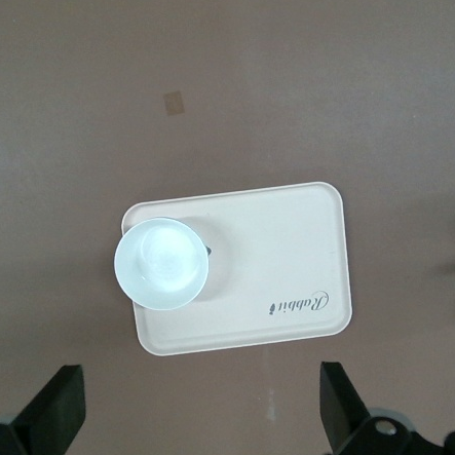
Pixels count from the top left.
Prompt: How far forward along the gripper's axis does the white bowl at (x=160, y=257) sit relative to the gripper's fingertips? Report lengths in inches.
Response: About 15.0 inches

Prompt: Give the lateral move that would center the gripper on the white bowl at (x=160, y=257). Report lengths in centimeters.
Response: Left 8.4 centimeters

